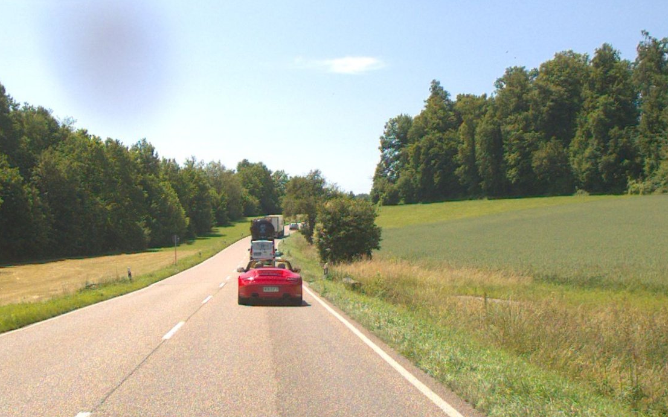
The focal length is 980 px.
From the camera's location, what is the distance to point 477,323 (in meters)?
26.8

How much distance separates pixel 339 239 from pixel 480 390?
6565 centimetres

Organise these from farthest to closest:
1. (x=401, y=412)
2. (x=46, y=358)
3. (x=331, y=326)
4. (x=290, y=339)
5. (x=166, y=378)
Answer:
(x=331, y=326), (x=290, y=339), (x=46, y=358), (x=166, y=378), (x=401, y=412)

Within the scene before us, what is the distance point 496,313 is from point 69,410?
773 inches

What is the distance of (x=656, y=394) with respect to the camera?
48.5 ft

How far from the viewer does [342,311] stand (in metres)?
25.6

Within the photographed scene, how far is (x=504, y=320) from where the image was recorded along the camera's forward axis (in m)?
23.0

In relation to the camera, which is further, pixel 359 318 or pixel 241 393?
pixel 359 318

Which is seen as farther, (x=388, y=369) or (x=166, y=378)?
(x=388, y=369)

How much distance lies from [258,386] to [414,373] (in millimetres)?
2394

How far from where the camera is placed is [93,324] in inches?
874

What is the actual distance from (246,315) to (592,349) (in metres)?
9.07

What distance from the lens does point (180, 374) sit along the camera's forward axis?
12481mm

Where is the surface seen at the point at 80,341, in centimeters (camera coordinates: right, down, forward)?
(-466, 233, 1765)

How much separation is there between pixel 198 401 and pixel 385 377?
119 inches

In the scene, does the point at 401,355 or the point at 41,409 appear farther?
the point at 401,355

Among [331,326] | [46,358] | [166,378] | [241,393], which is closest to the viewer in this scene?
[241,393]

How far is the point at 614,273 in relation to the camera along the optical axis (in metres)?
46.4

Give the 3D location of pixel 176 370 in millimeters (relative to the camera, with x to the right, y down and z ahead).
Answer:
(-2095, 2050, 12781)

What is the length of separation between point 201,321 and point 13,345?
5.09 metres

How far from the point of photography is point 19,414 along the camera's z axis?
9.46m

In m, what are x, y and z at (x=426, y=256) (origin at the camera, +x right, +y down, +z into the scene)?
(7.46, 3.69, 79.12)

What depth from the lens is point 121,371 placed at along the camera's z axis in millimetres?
12804
